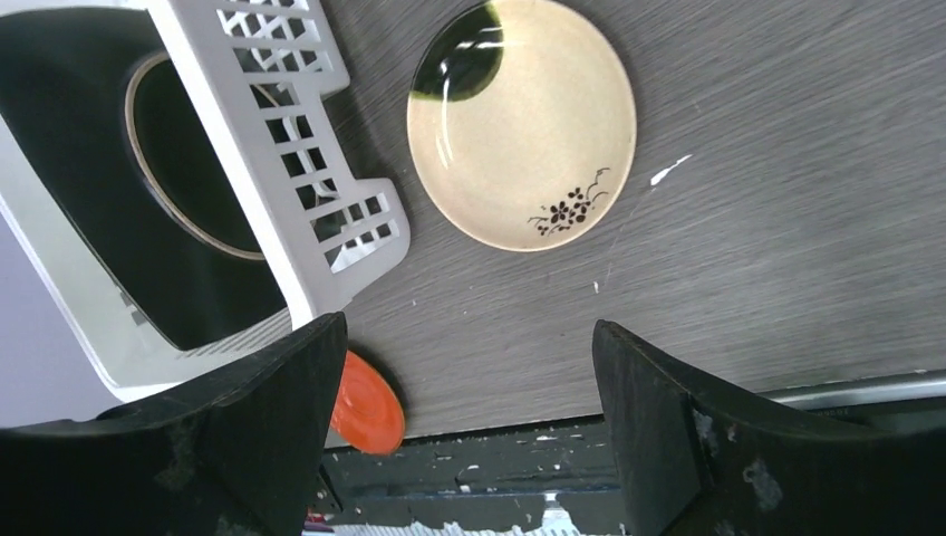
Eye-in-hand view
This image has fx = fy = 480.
**Question:** Suppose someone pokes the dish rack at pixel 241,44 so it slides right in the picture; does it go away from the centre or toward the centre of the frame?
**Answer:** Toward the centre.

**Question:** Of the two upright gridlines in a rule-of-thirds overlay, which one, right or left, is more distant from the dish rack at pixel 241,44?
**Answer:** Right.

